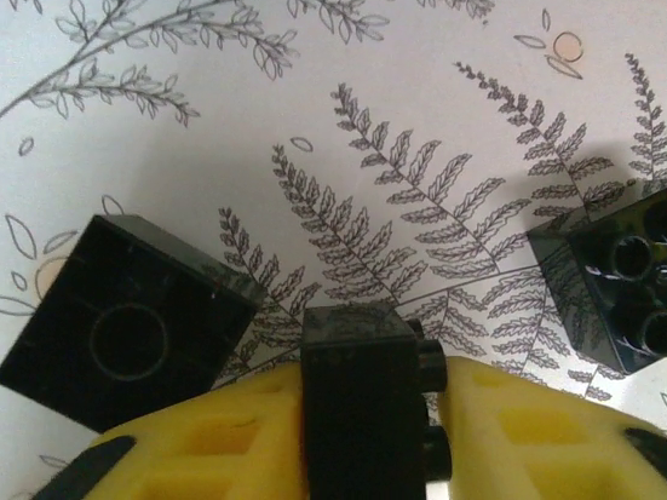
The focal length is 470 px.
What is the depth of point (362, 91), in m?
0.11
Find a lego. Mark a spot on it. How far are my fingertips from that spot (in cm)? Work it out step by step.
Where the fingertips would meet: at (378, 382), depth ≈ 9.4 cm
Lego: at (132, 333), depth ≈ 7.9 cm
Forward = object depth − fingertip depth = 7.9 − 9.4 = -1.5 cm
Right of the fingertips ≈ -4.2 cm
Down from the fingertips ≈ -1.3 cm
Total distance = √(forward² + right² + down²) = √((-1.5)² + (-4.2)² + (-1.3)²) = 4.6 cm
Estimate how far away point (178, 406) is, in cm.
7.3
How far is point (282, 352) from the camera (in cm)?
10.5
